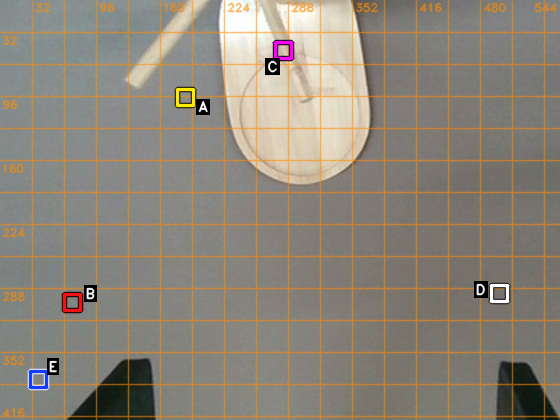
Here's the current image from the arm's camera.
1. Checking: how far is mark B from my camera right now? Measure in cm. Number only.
67.6
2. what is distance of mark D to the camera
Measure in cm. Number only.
60.8
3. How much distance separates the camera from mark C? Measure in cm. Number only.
40.3
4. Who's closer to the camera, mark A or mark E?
mark A
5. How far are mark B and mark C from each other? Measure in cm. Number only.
41.1
